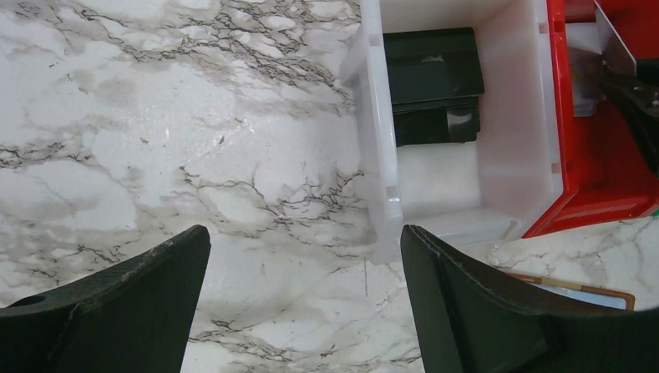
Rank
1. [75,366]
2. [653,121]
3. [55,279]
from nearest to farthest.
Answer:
[75,366] < [653,121] < [55,279]

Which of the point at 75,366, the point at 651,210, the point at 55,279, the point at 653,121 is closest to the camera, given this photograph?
the point at 75,366

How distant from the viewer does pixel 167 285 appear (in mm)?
106

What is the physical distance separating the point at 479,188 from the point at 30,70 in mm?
352

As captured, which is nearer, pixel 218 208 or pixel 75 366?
pixel 75 366

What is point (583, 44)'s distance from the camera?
297mm

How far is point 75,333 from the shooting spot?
66mm

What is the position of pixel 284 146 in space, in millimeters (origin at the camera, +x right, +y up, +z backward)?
(-35, 31, -280)

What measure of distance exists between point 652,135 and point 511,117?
0.082 m

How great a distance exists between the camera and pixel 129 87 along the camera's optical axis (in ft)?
0.853

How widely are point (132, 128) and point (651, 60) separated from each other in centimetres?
35.4

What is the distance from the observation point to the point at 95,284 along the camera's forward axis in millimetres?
84

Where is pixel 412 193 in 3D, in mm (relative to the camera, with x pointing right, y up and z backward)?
(68, -6, -298)

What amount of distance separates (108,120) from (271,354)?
0.216 metres

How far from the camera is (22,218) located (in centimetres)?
25.1

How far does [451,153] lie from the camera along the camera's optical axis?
0.302 meters

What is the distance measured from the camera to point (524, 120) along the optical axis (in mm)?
246

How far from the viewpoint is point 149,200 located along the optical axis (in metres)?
0.265

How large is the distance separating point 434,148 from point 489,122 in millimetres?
45

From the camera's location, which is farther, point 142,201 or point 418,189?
point 418,189

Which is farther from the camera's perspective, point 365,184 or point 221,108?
point 365,184

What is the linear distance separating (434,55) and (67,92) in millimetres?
270

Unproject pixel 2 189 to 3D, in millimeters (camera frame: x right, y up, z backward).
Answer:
(-230, -2, -248)
